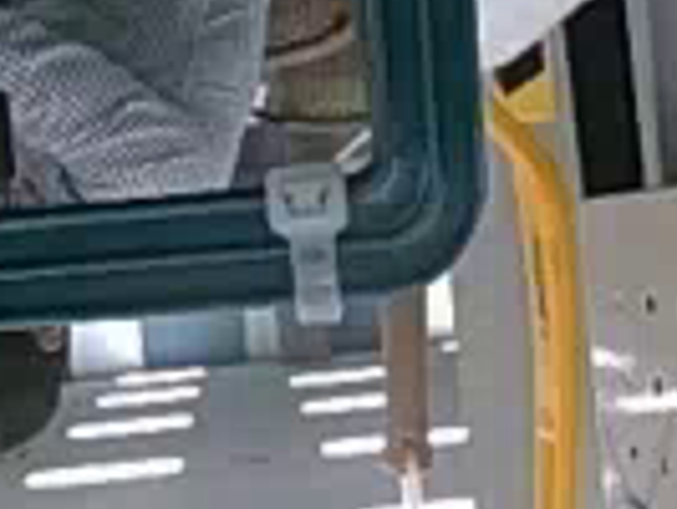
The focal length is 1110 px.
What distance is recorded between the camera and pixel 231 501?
3.839 metres

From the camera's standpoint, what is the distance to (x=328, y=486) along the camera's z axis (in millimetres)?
3875

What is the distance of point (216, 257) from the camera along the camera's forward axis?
4.46 inches

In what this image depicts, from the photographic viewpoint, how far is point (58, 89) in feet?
3.397

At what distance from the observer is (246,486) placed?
3905 mm

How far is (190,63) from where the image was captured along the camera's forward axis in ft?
3.995

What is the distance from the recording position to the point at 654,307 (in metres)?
0.391

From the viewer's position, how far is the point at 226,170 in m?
1.234

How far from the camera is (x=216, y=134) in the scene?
4.000 ft

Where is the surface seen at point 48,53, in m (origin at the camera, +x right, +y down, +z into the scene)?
(-0.270, -0.186, 1.017)
